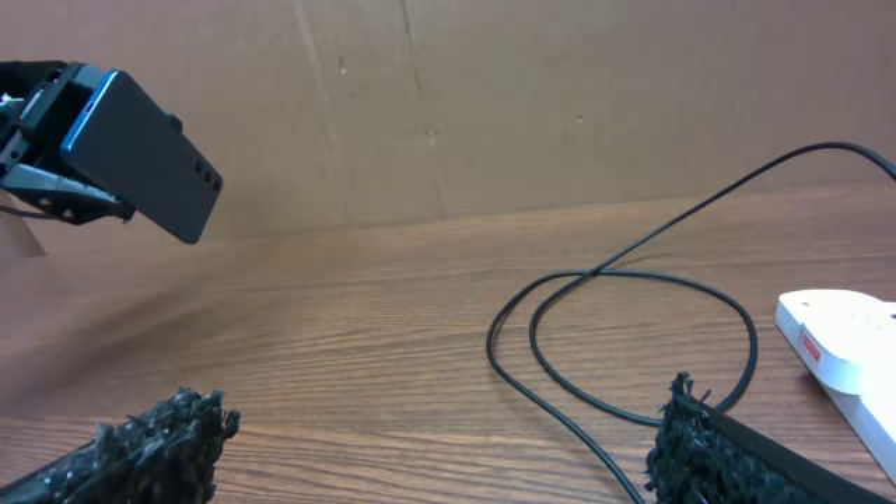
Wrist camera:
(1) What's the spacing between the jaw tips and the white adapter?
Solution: 29.2 centimeters
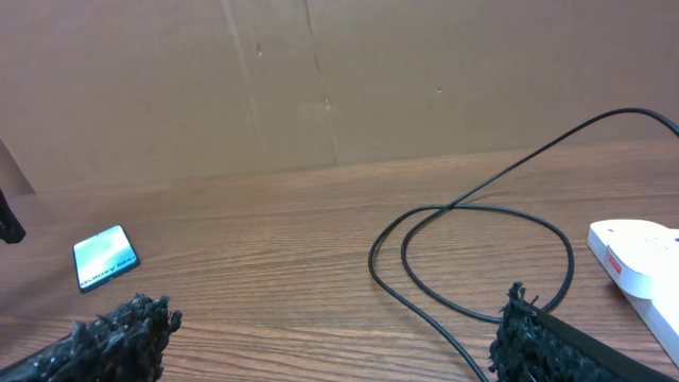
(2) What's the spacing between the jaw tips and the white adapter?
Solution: 29.2 centimeters
